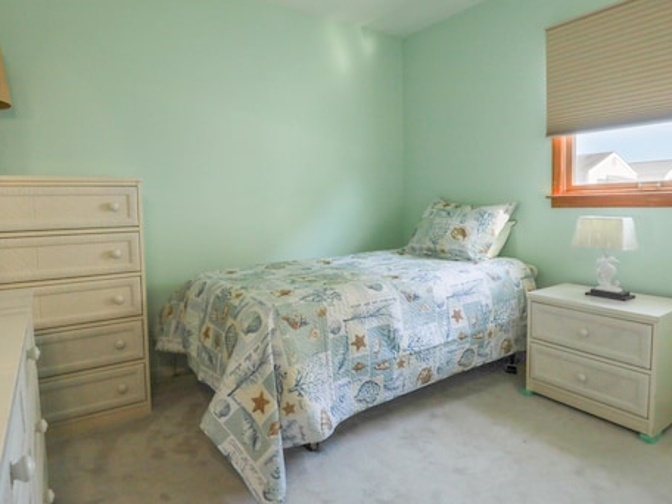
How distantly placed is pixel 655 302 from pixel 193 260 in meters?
2.53

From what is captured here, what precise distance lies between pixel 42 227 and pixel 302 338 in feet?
4.23

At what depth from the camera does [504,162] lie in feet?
9.71

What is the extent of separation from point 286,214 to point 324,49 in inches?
50.4

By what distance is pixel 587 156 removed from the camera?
263 cm

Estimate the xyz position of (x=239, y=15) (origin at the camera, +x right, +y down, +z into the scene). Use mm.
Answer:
(-641, -1564, 2788)

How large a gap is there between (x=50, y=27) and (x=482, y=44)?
2664 millimetres

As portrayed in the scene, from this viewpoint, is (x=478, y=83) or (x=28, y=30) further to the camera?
(x=478, y=83)

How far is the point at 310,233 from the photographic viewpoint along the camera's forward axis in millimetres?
3245

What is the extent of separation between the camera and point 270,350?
5.51ft

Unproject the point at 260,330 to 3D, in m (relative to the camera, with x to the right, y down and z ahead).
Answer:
(-0.30, 0.30, 1.72)

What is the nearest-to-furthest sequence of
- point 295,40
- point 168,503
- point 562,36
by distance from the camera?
point 168,503, point 562,36, point 295,40

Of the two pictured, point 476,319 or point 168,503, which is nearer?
point 168,503

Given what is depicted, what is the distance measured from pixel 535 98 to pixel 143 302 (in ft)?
8.58

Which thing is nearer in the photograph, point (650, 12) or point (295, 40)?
point (650, 12)

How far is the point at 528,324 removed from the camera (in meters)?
2.44

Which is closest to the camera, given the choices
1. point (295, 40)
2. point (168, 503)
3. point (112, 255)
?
point (168, 503)

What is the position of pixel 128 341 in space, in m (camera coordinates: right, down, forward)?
(-1.05, 0.45, 2.21)

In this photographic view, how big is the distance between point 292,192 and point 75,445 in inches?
76.3

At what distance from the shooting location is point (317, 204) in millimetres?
3270

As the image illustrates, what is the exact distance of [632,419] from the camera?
81.0 inches

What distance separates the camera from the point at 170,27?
8.37ft

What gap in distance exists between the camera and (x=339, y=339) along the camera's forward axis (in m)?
1.89
